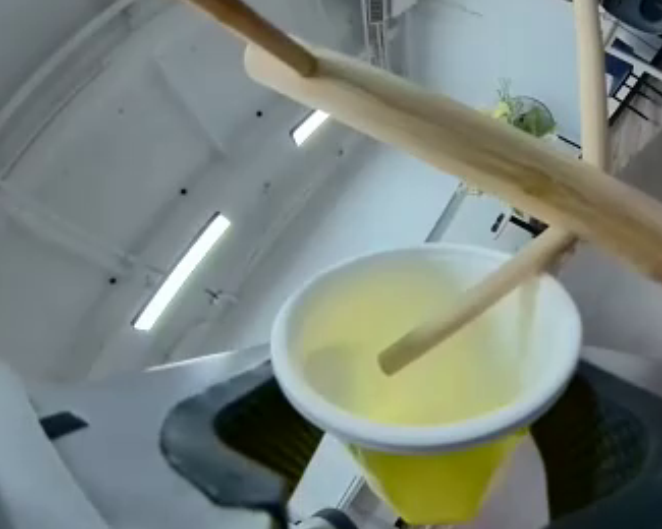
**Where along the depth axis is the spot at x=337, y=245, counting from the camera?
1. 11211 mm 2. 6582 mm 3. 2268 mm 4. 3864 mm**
4

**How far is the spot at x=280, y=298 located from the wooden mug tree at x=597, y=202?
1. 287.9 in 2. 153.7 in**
2

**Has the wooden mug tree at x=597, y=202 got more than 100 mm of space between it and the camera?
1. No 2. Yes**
1

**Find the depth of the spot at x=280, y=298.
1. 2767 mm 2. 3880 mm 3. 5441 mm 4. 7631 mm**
2

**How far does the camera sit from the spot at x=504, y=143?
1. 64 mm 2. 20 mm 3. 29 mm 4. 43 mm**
1

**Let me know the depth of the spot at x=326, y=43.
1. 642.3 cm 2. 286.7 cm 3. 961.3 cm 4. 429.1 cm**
2

